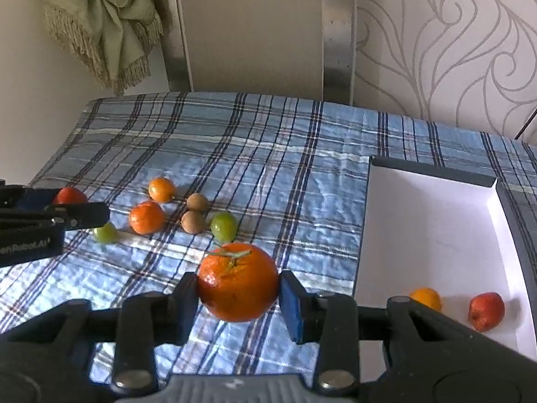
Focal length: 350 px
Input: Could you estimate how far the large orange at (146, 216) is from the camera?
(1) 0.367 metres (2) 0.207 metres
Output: 1
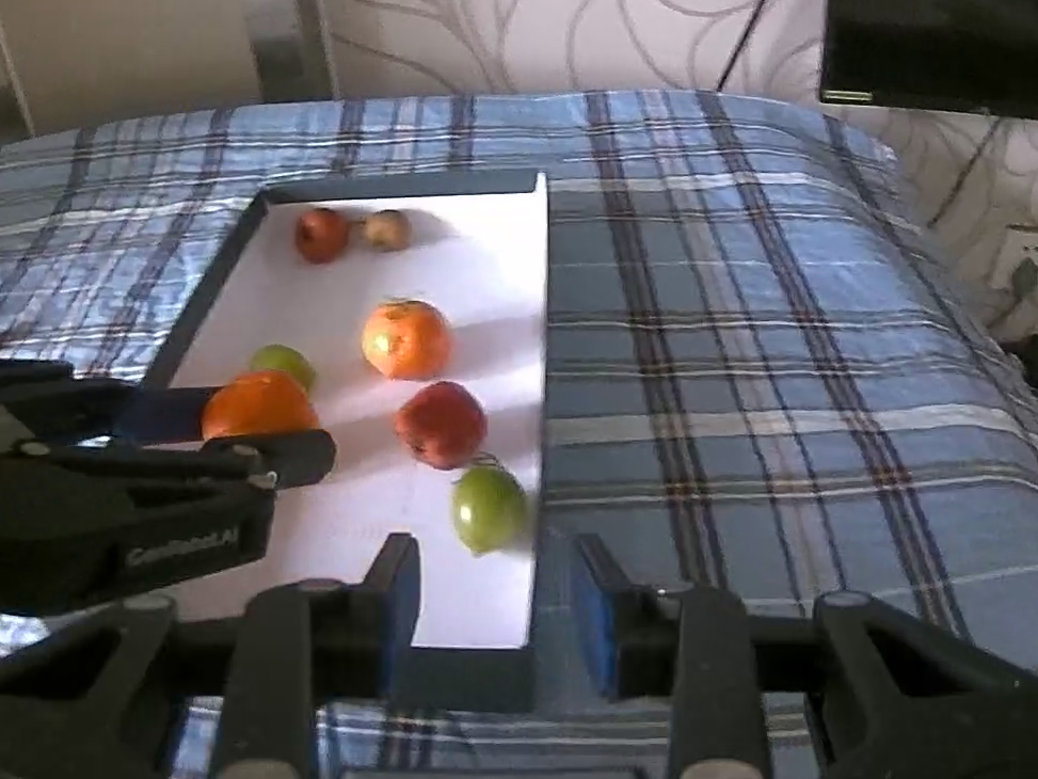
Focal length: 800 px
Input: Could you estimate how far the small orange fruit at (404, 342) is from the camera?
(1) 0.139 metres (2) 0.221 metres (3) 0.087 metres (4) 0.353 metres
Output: 4
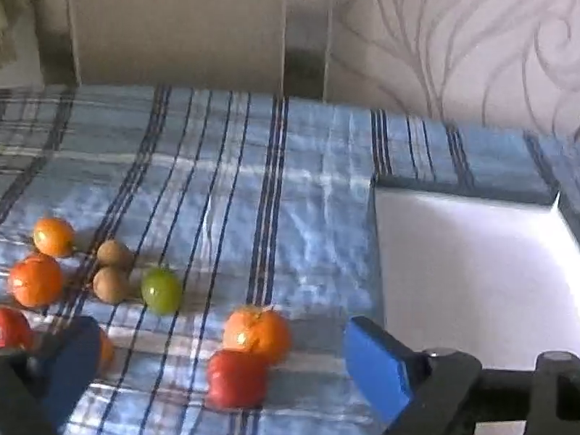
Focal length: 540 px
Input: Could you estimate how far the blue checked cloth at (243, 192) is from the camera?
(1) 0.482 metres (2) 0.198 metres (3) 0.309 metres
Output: 1
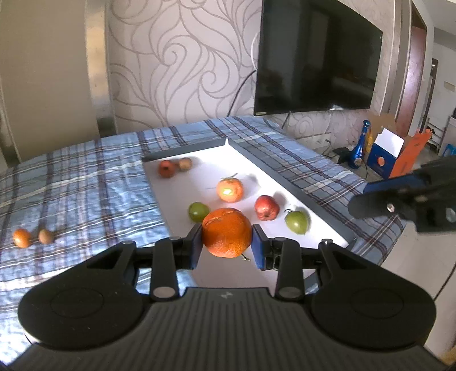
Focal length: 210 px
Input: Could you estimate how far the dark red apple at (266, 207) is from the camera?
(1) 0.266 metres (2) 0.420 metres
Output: 1
